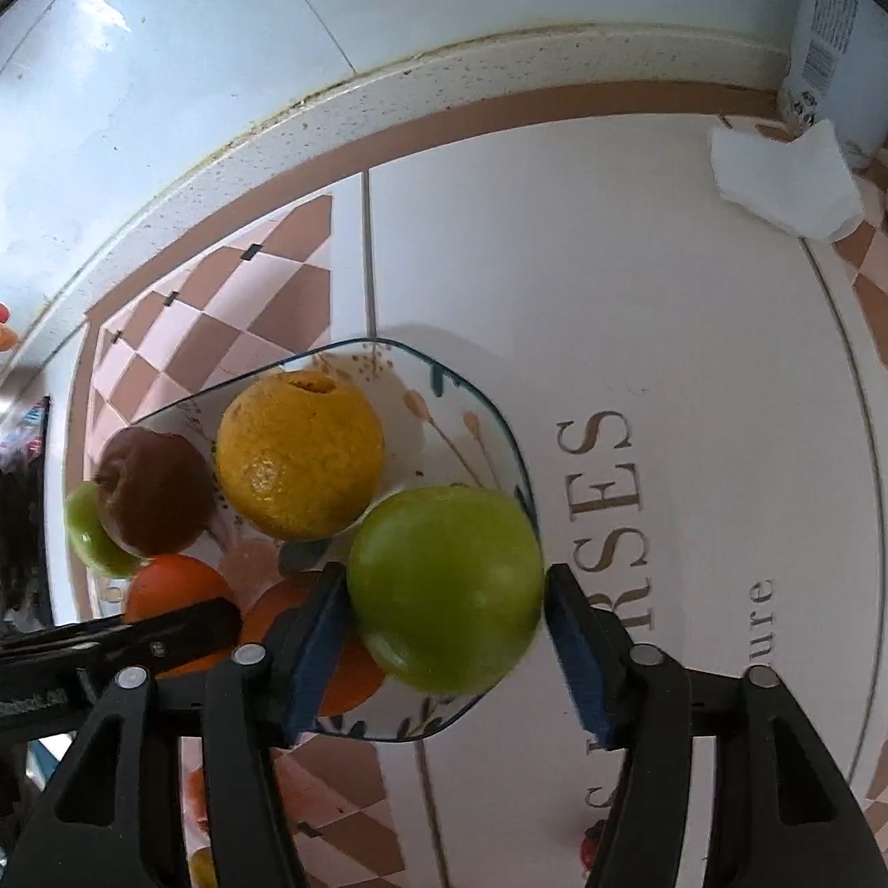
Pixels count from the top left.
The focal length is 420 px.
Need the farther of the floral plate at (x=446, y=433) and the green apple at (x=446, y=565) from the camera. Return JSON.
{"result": "floral plate"}
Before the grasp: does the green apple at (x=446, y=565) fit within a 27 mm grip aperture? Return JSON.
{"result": false}
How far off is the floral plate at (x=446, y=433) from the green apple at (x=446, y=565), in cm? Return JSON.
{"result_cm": 7.1}
